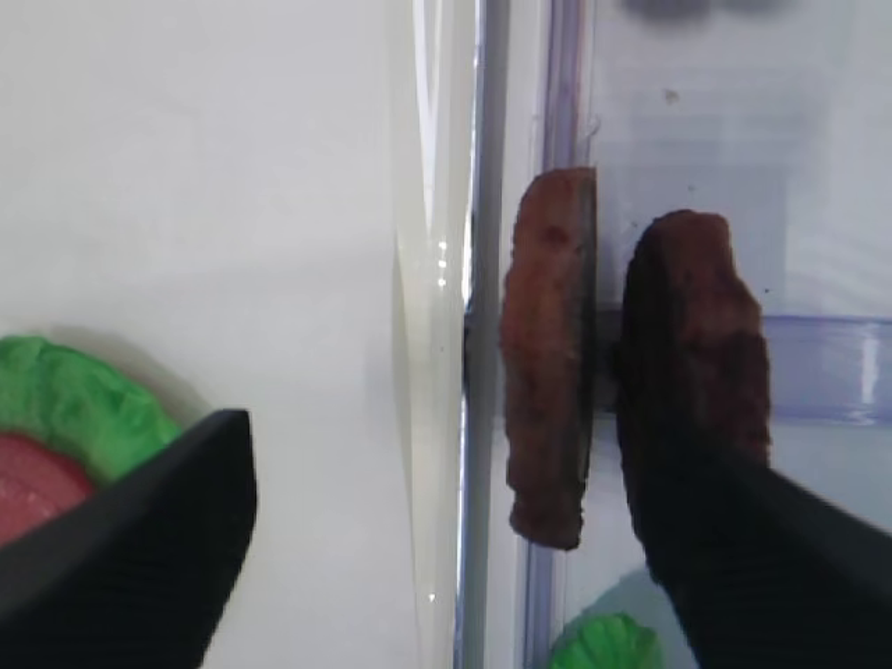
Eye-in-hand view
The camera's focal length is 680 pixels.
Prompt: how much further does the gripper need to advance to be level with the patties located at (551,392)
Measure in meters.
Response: 0.014 m

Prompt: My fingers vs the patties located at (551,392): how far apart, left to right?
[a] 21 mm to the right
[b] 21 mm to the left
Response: [a] 21 mm to the right

